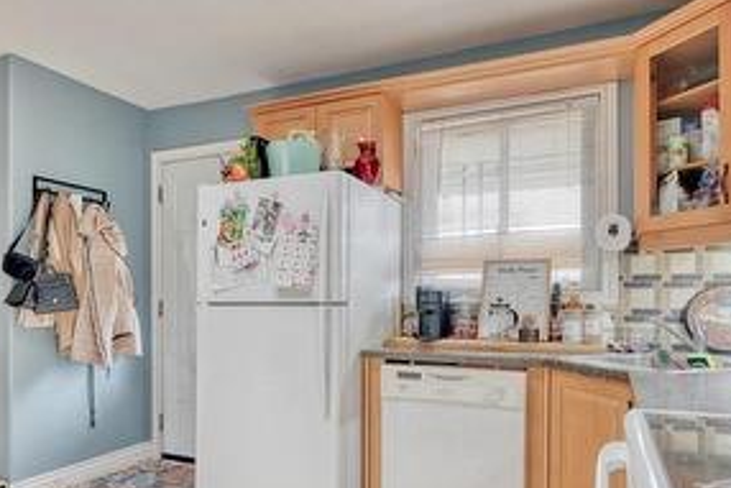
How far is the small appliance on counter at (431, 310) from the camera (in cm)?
267.2
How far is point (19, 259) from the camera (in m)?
2.832
